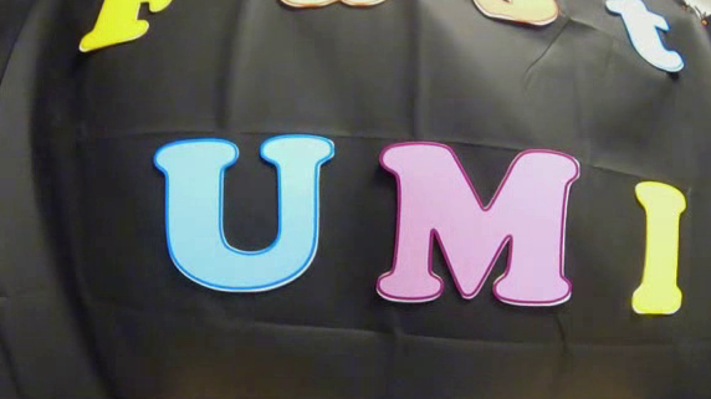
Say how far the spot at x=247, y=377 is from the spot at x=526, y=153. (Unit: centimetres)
Straight line: 72.3 centimetres.

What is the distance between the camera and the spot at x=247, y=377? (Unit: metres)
0.691 metres, roughly.

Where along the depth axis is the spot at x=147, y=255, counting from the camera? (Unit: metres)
Approximately 0.698 metres.

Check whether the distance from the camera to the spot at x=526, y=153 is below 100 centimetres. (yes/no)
yes

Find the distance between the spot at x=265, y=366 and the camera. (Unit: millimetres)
That's 690 millimetres.

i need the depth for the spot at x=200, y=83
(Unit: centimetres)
I'd estimate 69.9 centimetres.

